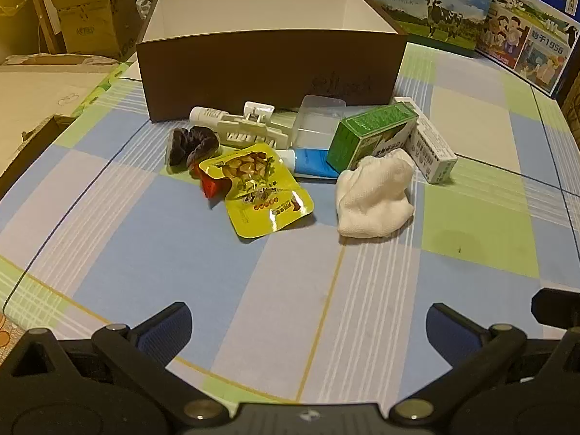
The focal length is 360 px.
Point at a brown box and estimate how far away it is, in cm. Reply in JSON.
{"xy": [223, 45], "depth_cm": 37.6}
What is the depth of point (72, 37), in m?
1.023
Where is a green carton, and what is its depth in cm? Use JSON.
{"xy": [379, 130], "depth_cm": 36.7}
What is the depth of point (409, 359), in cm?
27.7
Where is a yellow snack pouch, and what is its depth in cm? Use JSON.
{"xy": [264, 200], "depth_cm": 35.0}
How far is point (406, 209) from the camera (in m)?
0.360
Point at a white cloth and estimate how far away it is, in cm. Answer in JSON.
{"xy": [371, 200], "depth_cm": 34.0}
